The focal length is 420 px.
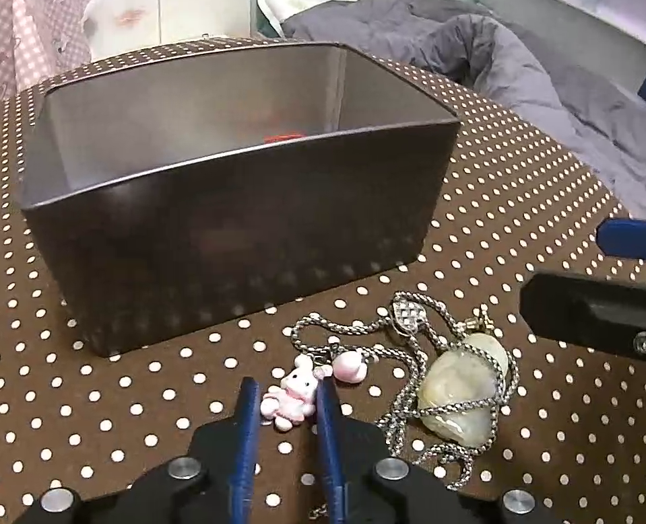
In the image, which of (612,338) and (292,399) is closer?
(612,338)

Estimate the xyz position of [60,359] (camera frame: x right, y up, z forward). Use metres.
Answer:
(-0.092, -0.034, 0.123)

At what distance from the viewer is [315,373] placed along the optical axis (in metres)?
0.130

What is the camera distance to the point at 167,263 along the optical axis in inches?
4.47

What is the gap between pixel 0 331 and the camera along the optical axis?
0.413 ft

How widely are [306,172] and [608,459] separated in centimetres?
14.9

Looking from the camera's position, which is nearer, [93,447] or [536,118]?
[93,447]

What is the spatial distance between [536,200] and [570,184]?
54 millimetres

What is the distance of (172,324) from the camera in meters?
0.132

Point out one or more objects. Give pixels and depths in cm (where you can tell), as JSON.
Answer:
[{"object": "pale stone pendant", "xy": [461, 393], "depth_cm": 12.4}, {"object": "pink bunny charm", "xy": [289, 398], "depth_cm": 12.2}, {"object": "silver chain necklace", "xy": [421, 336]}, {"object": "dark metal box", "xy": [231, 188], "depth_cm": 10.7}]

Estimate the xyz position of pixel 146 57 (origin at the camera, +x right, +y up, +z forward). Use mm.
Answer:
(-165, 202, 343)

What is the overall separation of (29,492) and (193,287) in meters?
0.086

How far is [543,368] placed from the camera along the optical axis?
0.144 metres

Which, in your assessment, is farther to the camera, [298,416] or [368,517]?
[298,416]

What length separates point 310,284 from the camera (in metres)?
0.152

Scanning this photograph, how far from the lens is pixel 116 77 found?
14.6cm

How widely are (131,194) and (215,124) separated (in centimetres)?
10.5

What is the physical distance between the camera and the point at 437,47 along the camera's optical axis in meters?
1.038
